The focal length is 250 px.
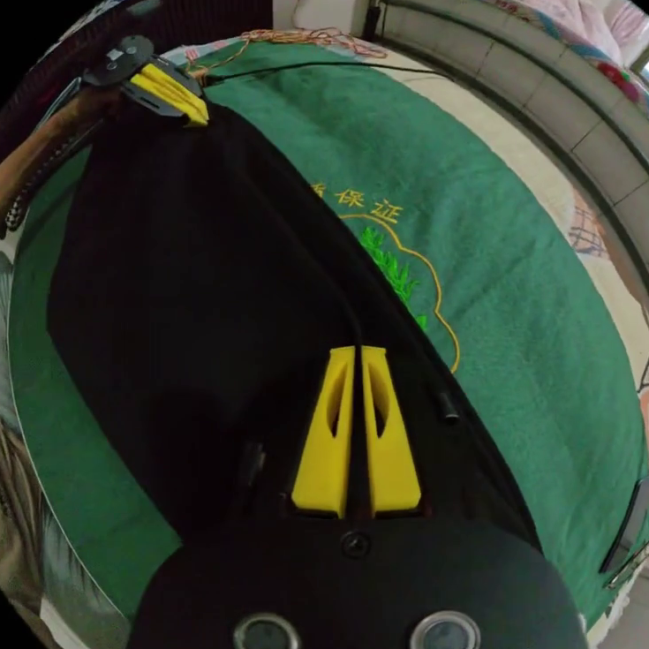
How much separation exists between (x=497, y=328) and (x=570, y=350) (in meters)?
0.135

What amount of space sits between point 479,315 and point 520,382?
95 millimetres

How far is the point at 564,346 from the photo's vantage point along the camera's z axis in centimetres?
22.8

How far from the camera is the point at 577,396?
0.683 feet

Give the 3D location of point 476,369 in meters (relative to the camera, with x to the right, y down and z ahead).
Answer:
(0.163, 0.045, 0.230)

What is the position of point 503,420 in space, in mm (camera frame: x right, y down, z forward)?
(196, 102, 211)

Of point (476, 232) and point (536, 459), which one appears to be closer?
point (536, 459)

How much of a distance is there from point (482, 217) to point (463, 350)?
195 millimetres

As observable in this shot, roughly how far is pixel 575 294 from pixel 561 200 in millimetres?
259

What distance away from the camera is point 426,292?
10.11 inches

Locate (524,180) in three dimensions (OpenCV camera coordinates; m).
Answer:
(0.360, -0.291, 0.329)

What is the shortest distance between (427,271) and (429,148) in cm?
23.2

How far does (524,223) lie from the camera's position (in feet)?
0.918

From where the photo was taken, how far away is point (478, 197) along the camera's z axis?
11.49 inches

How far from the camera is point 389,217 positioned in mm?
285

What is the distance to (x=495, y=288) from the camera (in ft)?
0.835

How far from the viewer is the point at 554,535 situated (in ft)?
0.506

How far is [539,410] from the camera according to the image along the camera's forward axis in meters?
0.210

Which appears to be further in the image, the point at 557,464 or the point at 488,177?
the point at 488,177

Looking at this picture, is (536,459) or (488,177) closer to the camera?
(536,459)

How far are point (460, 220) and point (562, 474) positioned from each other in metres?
0.371
